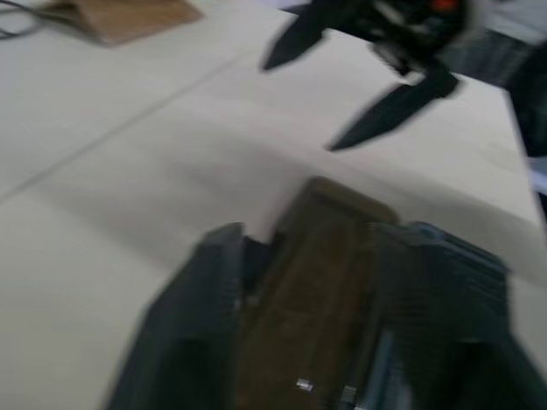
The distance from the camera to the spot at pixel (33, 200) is 224 mm.
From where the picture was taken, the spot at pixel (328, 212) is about 266 mm away.
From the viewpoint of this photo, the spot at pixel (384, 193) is 306 mm away.
